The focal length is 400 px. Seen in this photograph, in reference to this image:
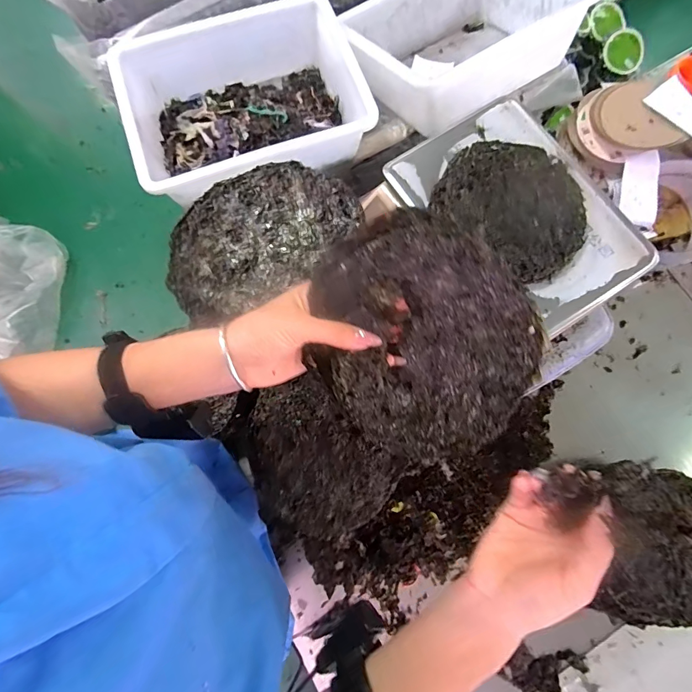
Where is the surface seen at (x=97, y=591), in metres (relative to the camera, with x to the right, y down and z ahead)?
(-0.125, 0.124, 0.203)

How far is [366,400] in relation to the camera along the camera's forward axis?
1.101 ft

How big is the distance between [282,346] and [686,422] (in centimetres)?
82.0

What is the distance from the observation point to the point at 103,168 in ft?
5.008

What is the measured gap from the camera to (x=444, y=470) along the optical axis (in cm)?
74.3

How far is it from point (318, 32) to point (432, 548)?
902 millimetres

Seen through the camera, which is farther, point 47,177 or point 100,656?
point 47,177

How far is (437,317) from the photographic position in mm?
344

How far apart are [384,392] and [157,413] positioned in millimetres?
194

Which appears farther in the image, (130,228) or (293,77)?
(130,228)

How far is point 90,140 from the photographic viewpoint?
1.560 metres

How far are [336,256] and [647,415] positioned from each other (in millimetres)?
738

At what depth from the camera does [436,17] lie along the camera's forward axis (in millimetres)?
742

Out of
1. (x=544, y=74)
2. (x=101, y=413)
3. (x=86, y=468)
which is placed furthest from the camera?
(x=544, y=74)

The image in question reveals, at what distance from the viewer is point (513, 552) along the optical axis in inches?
12.71

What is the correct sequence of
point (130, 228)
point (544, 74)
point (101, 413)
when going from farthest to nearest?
point (130, 228)
point (544, 74)
point (101, 413)

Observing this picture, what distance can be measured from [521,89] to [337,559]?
88.5cm

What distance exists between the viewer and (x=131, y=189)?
153.9 cm

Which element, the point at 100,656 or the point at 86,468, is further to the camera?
the point at 86,468

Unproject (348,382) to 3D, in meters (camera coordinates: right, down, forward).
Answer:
(0.002, 0.030, 0.331)

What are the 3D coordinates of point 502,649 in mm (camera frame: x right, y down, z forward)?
(116, 226, 299)

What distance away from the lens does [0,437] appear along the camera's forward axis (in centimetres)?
22.7

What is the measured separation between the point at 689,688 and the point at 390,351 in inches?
31.31
